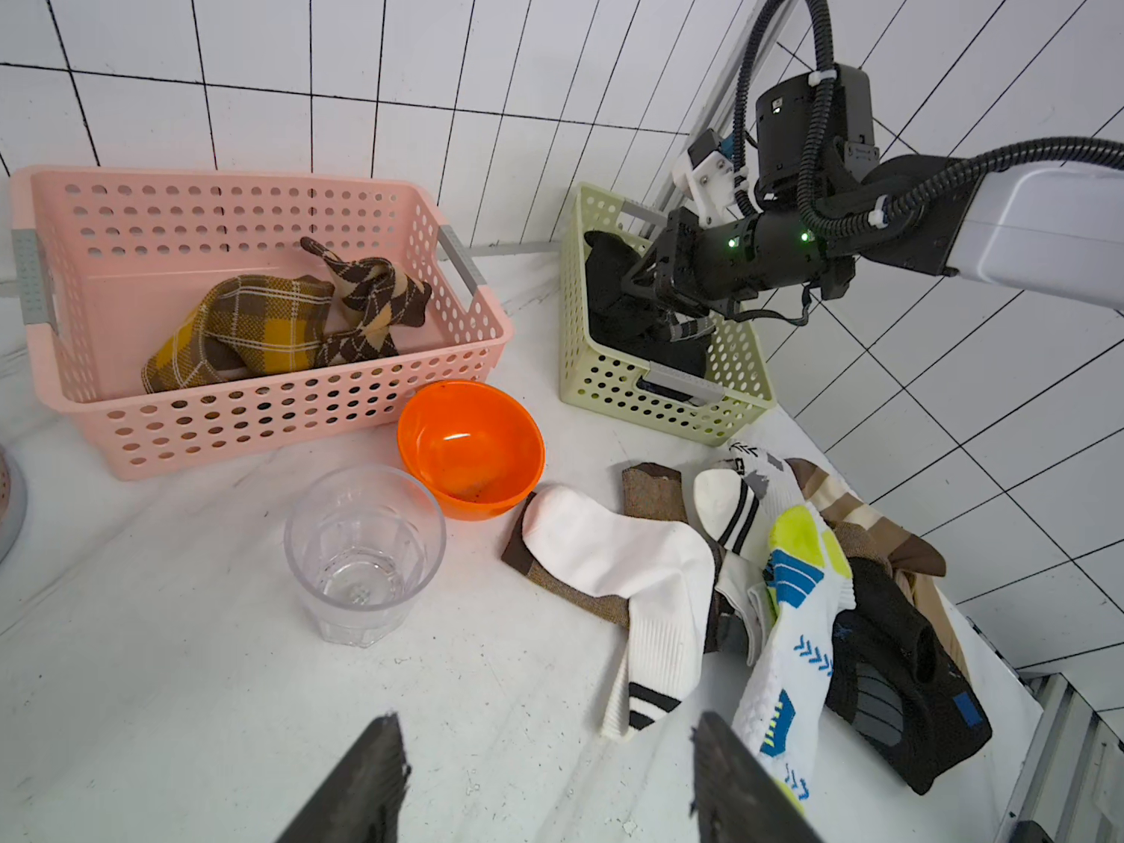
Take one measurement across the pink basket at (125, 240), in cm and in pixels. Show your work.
True span: about 22.3 cm
Edges: (247, 174), (285, 444)
Span in the image = sqrt((285 - 247)^2 + (444 - 174)^2) = 273 px
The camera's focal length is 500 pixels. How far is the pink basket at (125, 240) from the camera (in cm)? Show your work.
Depth = focal length * true span / span in the image = 500 * 22.3 / 273 = 40.8 cm
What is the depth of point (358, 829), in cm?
7.3
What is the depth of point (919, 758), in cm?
38.5
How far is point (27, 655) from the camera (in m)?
0.263
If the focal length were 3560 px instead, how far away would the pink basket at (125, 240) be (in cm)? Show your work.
Depth = focal length * true span / span in the image = 3560 * 22.3 / 273 = 290.8 cm
